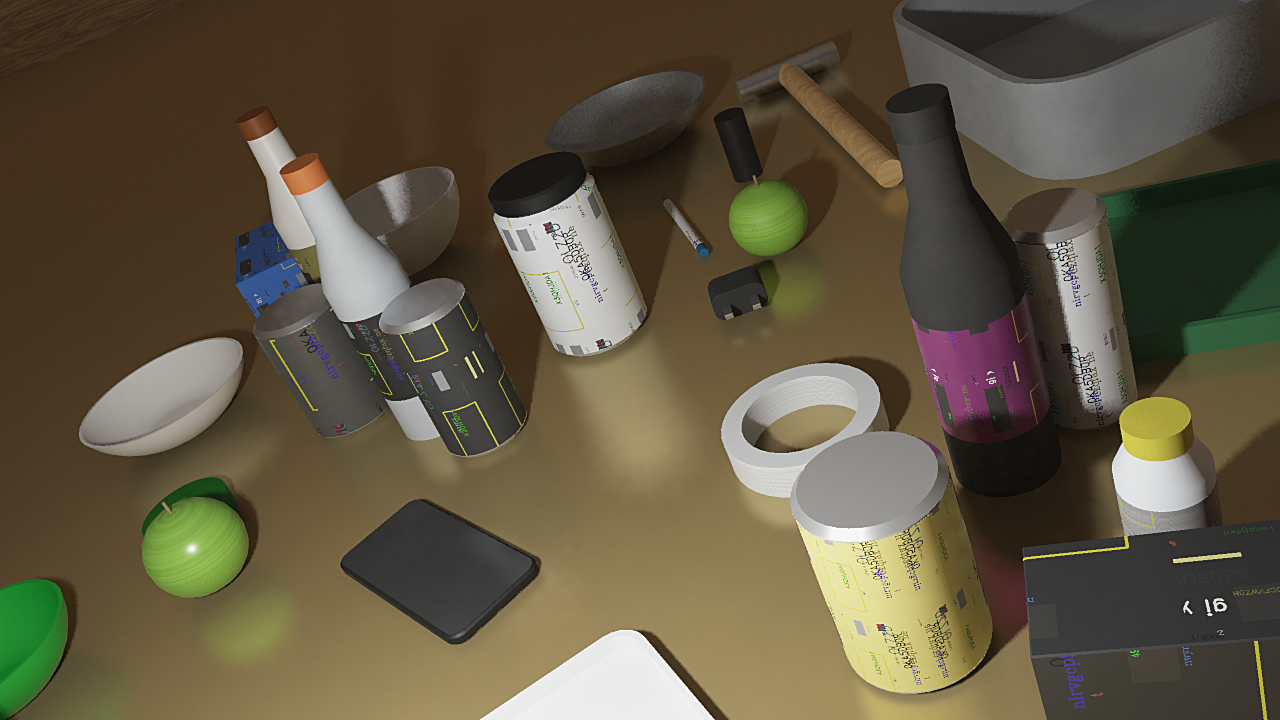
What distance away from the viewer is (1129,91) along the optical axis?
0.875 metres

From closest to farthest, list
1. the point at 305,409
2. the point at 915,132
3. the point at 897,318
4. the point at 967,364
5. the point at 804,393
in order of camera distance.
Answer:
the point at 915,132
the point at 967,364
the point at 804,393
the point at 897,318
the point at 305,409

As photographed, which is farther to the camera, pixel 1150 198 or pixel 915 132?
pixel 1150 198

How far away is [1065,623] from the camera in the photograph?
49.8cm

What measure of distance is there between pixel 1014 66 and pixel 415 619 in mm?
741

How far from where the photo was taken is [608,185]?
1222 millimetres

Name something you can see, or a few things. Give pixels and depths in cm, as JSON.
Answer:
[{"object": "jar", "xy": [568, 253], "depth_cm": 89.9}, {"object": "pen", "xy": [686, 227], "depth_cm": 106.2}]

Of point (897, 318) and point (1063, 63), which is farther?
point (1063, 63)

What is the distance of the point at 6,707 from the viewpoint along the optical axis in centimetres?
80.0

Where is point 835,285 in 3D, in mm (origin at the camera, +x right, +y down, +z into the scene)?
(148, -57, 911)

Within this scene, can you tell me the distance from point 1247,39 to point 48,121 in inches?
96.03

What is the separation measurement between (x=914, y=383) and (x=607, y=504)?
215 mm

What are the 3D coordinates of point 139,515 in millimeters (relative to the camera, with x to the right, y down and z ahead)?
(-417, 130, 1002)

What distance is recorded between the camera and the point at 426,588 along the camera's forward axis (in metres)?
0.770

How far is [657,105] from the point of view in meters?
1.321

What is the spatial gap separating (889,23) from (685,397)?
649 mm

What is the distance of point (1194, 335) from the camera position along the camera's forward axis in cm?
70.0

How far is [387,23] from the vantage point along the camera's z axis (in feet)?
7.213
